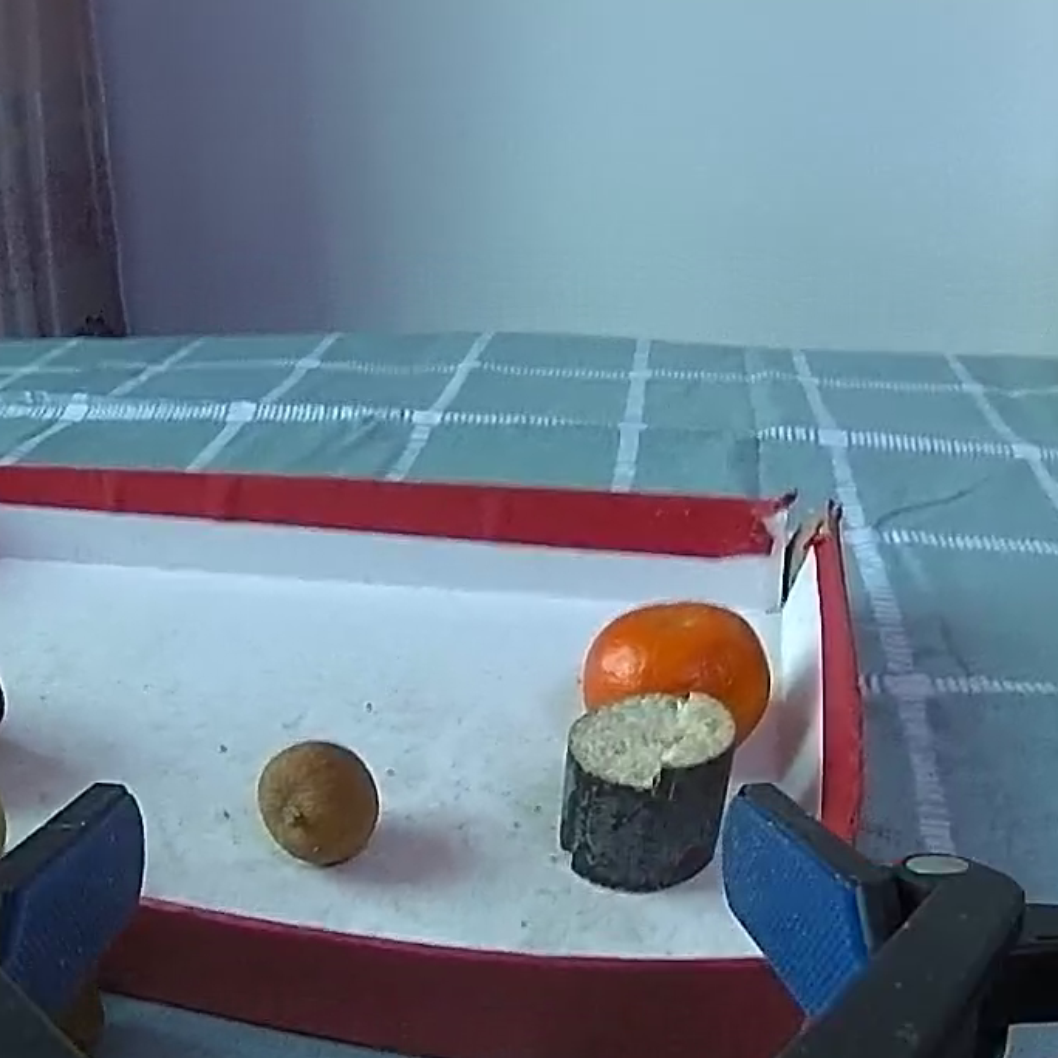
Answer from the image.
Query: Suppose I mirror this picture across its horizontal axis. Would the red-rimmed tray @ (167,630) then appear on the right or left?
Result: left
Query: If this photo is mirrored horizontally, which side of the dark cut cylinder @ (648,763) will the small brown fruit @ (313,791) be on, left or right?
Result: right
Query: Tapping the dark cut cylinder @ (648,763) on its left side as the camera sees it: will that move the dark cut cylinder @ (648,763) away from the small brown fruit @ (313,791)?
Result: yes
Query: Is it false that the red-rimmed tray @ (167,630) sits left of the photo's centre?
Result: no
